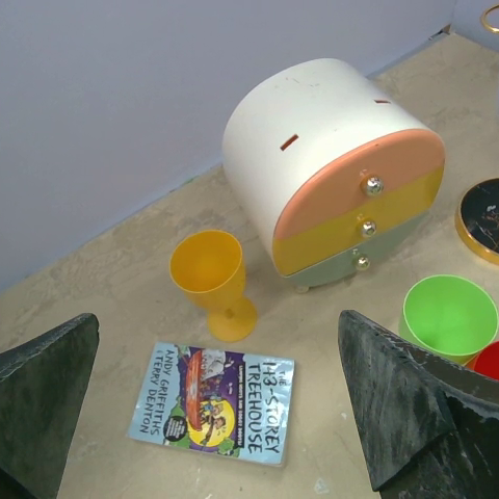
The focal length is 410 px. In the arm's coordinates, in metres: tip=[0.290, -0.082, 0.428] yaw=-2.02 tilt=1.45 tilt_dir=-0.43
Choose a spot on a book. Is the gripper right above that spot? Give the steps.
Book: pixel (218, 402)
Where the gripper would land: (291, 469)
Error right in the image: about -0.085 m
Error up in the image: about 0.078 m
Image right, in the arm's axes = (cos(yaw), sin(yaw)) = (cos(-2.02), sin(-2.02)) = (-0.434, -0.901)
Image up, in the arm's axes = (-sin(yaw), cos(yaw)) = (0.901, -0.434)
Move = error right * image right + error up * image up = -0.085 * (-0.434, -0.901) + 0.078 * (0.901, -0.434) = (0.107, 0.043) m
Target = tip + move = (0.290, -0.082) + (0.107, 0.043) = (0.397, -0.039) m
Length of the move = sqrt(0.107^2 + 0.043^2) = 0.115 m
Lined up (within 0.02 m)? 0.115 >= 0.02, so no
